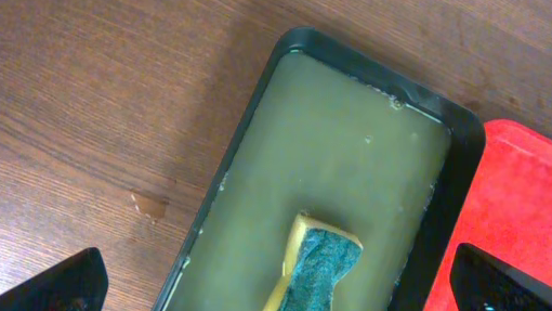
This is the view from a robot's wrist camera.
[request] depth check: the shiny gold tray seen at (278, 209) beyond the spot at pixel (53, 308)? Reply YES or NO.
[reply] Can't see any shiny gold tray.
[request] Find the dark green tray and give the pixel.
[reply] (259, 129)
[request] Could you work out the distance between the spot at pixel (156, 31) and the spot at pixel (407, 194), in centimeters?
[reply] 25.8
